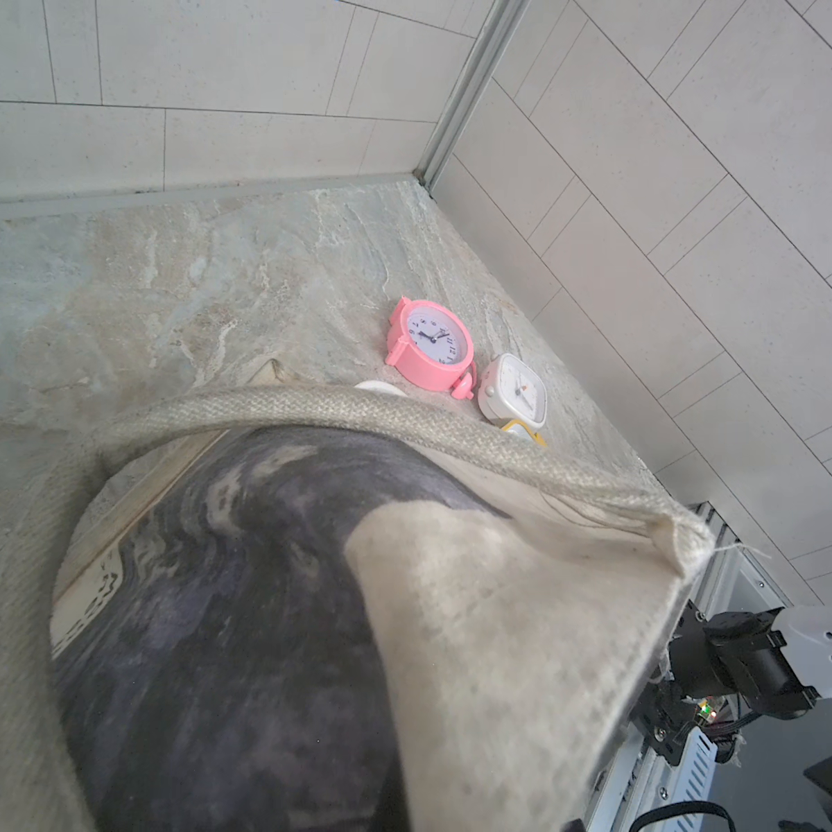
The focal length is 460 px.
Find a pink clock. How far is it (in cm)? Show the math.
Position in the image: (430, 348)
Opposite edges: (387, 340), (473, 354)
Span in pixels = sqrt((473 - 387)**2 + (354 - 340)**2) = 87 px
Actual span ~ 11.0 cm
Depth = focal length * actual span / span in pixels = 460 * 11.0 / 87 = 58.2 cm
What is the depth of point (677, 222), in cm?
63.4
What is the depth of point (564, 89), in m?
0.654
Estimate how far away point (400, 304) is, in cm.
57.8
